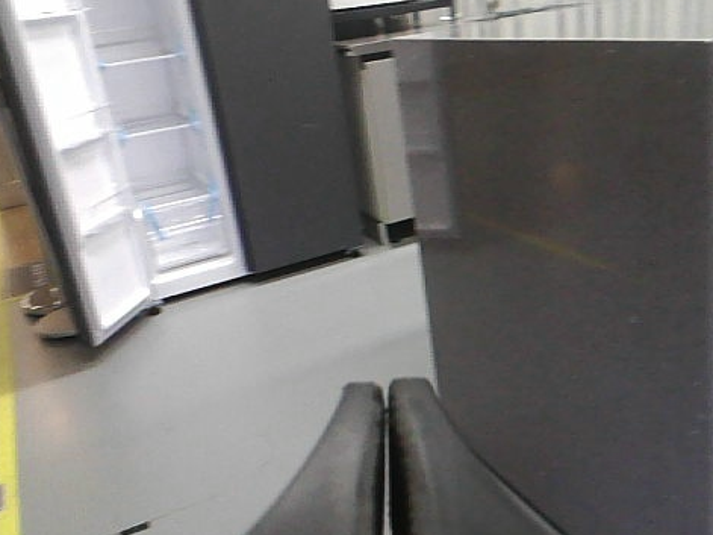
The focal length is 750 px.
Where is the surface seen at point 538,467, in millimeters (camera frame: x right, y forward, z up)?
(354, 1469, -390)

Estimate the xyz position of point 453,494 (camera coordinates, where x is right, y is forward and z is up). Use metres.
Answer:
(0.011, 0.083, -0.025)

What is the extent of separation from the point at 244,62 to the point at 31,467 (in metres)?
1.511

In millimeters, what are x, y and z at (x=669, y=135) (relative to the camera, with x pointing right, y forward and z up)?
(394, 931, 166)

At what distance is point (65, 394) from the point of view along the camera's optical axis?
2303 mm

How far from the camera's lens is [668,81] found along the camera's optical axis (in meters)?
0.906

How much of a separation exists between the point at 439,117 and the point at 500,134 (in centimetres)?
19.2

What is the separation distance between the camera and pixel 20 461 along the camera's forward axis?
2002 millimetres

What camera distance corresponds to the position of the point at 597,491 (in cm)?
130.6

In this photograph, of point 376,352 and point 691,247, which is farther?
point 376,352

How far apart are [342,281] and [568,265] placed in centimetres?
165.8

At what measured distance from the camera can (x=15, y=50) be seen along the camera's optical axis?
2.140 meters

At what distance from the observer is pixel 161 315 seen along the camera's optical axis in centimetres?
276.9

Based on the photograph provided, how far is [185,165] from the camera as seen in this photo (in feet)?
10.682

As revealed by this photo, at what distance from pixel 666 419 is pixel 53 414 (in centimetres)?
173.1

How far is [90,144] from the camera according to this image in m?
2.422

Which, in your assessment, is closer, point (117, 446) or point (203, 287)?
point (117, 446)

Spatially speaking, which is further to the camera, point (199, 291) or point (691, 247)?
point (199, 291)

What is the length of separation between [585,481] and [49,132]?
1.767 metres

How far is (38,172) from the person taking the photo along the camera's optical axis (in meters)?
2.266

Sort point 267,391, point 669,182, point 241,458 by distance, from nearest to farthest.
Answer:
point 669,182, point 241,458, point 267,391

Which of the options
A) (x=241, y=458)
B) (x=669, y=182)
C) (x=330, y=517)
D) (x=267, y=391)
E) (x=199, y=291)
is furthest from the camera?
(x=199, y=291)

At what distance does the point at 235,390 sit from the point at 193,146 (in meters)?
1.304
